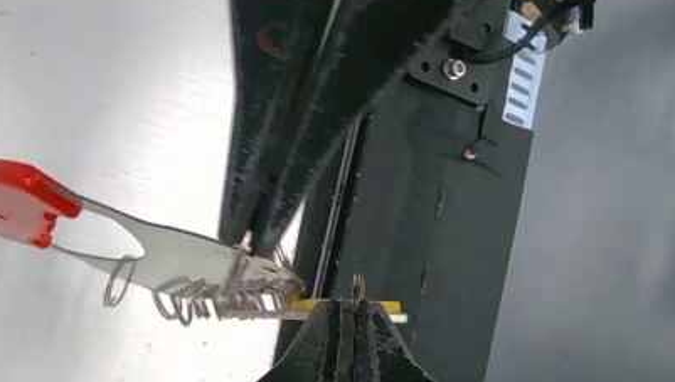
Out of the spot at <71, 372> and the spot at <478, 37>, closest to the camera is the spot at <71, 372>.
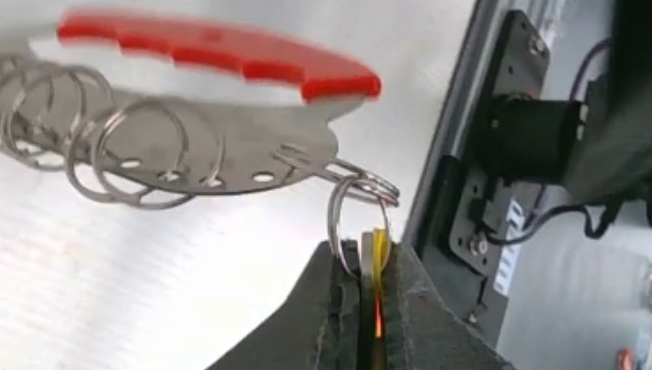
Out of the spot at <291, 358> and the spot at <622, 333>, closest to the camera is the spot at <291, 358>.
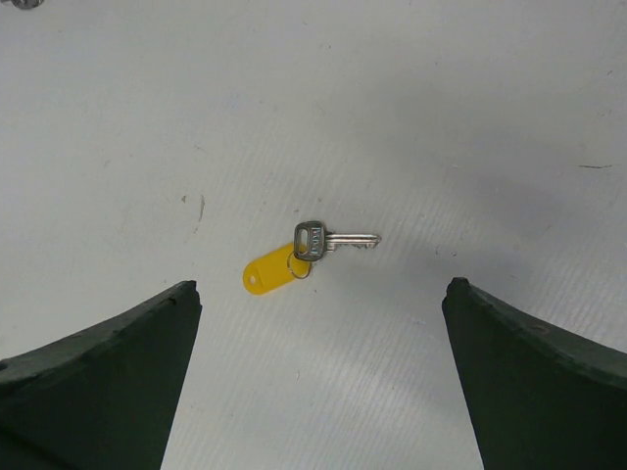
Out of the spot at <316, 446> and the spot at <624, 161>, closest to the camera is the spot at <624, 161>.
